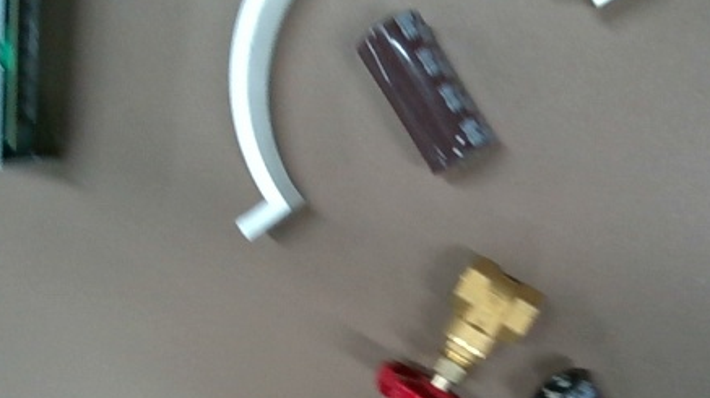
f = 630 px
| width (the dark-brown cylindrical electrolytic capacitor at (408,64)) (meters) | 0.028 |
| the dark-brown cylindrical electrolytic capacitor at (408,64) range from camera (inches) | 9.7 |
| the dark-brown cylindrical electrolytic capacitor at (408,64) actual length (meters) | 0.063 |
